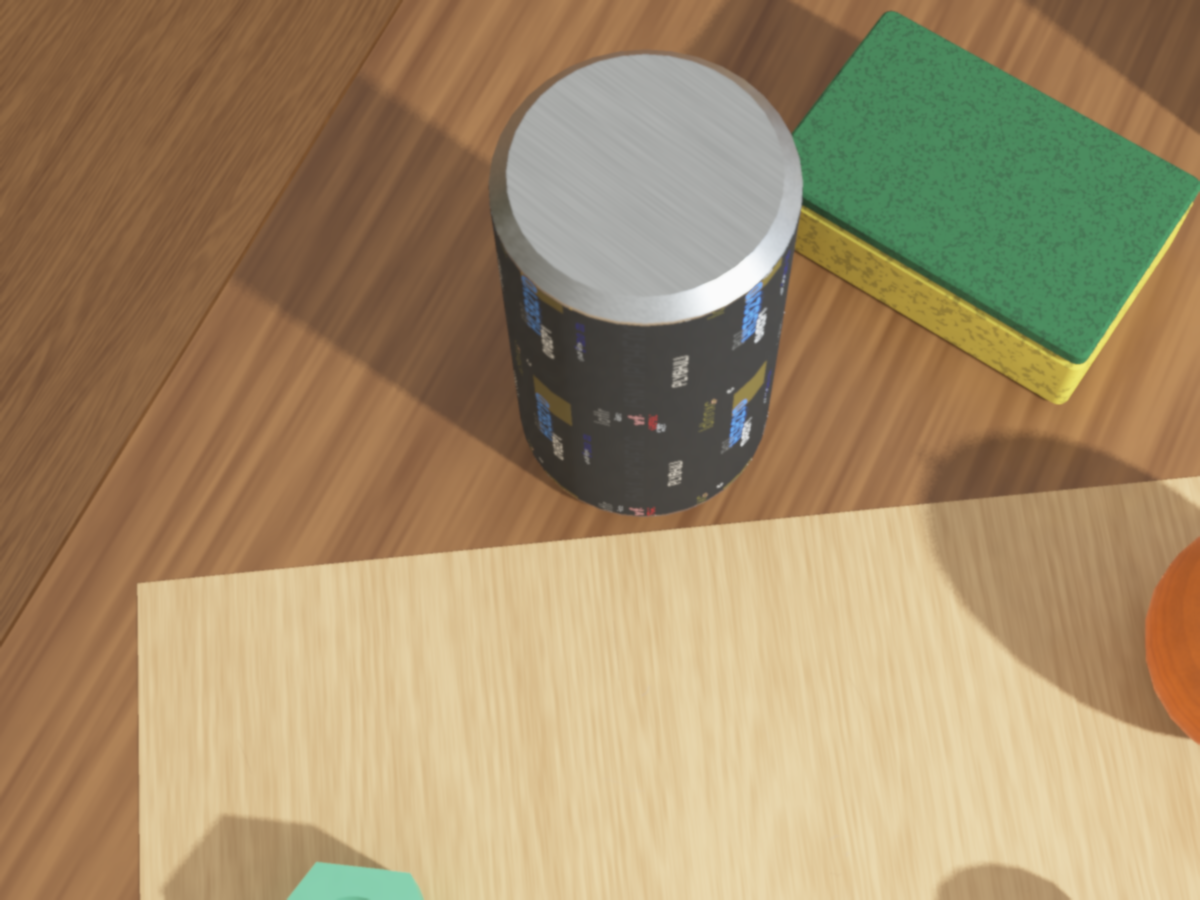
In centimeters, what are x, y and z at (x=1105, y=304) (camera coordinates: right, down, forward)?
(12.8, -3.7, 48.3)

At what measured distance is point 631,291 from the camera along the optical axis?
386 mm

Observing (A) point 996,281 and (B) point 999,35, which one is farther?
(B) point 999,35

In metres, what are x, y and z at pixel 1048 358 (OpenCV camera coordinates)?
(0.115, -0.023, 0.488)

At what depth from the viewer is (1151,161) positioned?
499 millimetres

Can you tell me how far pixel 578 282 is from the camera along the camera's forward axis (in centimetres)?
38.7

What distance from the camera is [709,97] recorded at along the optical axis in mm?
403

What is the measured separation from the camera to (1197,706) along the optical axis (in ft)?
1.437

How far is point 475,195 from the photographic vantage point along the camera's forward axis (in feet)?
1.754

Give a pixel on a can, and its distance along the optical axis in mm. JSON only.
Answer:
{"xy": [644, 274], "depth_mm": 387}

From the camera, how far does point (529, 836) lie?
1.529ft

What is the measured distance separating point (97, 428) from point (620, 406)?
1.121m

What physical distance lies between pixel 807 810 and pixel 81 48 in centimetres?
131.5

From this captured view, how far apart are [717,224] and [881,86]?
0.138 meters

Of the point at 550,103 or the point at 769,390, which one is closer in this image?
the point at 550,103

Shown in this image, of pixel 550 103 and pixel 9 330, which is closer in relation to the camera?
pixel 550 103

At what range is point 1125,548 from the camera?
491mm

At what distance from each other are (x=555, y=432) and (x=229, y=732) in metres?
0.112
